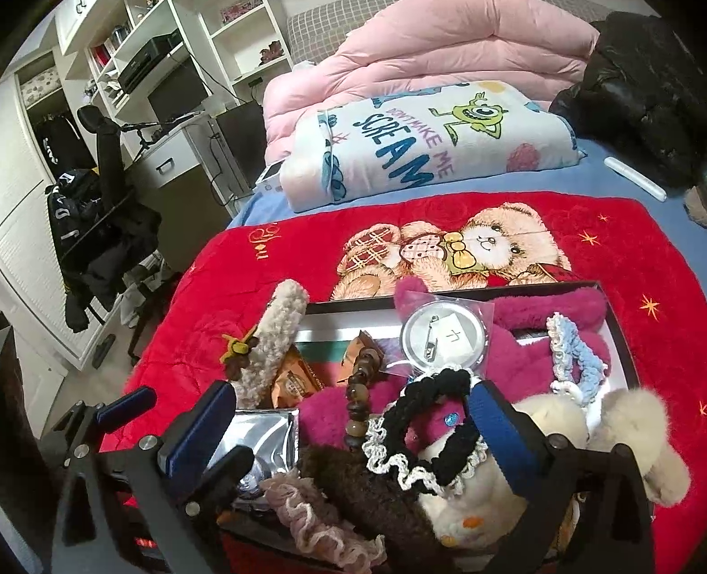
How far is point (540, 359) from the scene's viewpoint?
0.137 metres

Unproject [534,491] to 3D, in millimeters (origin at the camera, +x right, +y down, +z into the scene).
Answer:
(52, 57, 50)

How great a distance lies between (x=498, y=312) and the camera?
0.188 m

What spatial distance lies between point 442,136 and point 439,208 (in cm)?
15.4

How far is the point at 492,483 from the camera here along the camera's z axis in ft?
0.304

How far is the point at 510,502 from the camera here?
86mm

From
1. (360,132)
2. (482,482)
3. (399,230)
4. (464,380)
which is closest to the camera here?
(482,482)

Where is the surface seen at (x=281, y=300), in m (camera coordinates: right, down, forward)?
(-0.059, 0.011, 0.223)

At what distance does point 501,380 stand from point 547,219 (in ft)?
0.919

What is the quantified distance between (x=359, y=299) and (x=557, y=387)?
0.172m

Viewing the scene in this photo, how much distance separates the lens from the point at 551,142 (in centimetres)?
37.4

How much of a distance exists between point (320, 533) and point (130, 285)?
77.00 inches

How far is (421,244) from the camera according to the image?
33.6 centimetres

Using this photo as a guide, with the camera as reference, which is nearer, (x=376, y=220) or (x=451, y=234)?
(x=451, y=234)

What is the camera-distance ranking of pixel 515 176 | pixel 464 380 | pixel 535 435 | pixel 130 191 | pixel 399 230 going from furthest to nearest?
1. pixel 130 191
2. pixel 515 176
3. pixel 399 230
4. pixel 464 380
5. pixel 535 435

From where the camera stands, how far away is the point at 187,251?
1412 millimetres

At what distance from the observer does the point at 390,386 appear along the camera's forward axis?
0.184 meters

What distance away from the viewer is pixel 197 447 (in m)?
0.068

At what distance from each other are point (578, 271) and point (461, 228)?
0.160 metres

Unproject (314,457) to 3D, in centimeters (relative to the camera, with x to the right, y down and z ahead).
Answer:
(-2.1, 9.0, 12.7)

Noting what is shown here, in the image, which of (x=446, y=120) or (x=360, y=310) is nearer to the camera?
(x=360, y=310)

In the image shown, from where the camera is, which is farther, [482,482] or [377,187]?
[377,187]

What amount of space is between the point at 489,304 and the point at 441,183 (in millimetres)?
357
